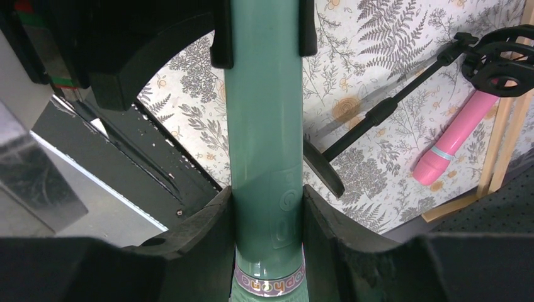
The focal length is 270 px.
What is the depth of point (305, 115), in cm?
40.8
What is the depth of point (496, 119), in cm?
49.8
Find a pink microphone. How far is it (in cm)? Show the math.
Pixel: (456, 134)
Edge pixels: (446, 129), (463, 143)
Apparent size = √((463 − 446)² + (143 − 129)²) = 22 px
Actual size ≈ 3.6 cm
Depth = focal length × actual size ÷ apparent size = 270 × 3.6 ÷ 22 = 44.2 cm
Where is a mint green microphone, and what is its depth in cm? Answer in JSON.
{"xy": [264, 113], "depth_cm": 10.6}
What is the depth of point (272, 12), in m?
0.096
